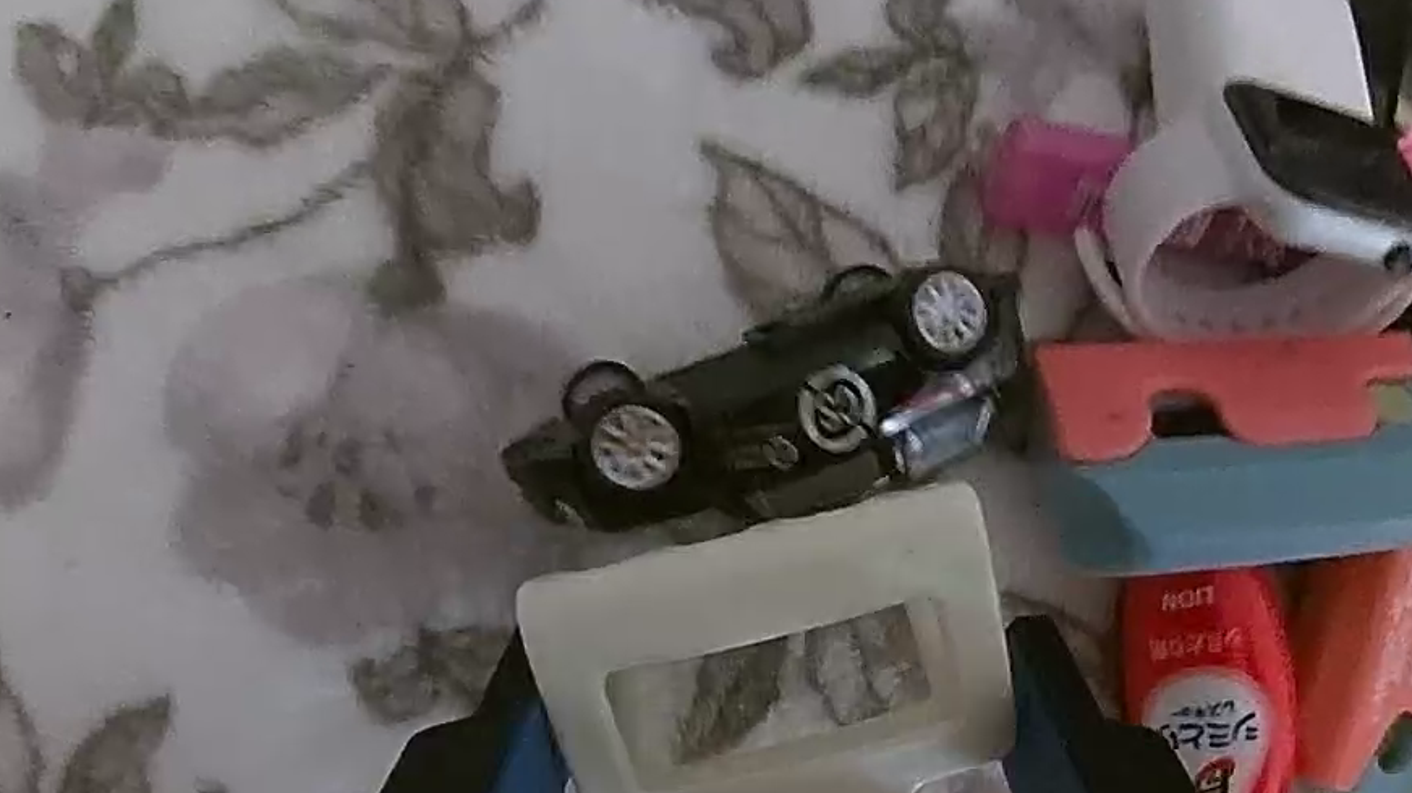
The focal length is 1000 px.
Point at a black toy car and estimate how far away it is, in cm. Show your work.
Position in the image: (884, 379)
Opposite edges: (515, 484), (1020, 334)
Size in pixels = √((1020 − 515)² + (484 − 334)²) = 527 px
Real size ≈ 7.0 cm
Distance from the camera = focal length × real size / size in pixels = 1000 × 7.0 / 527 = 13.3 cm
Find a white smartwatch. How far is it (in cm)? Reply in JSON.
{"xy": [1271, 131], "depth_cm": 13.4}
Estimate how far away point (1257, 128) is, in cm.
13.4
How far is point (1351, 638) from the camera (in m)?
0.14
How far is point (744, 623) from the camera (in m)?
0.11
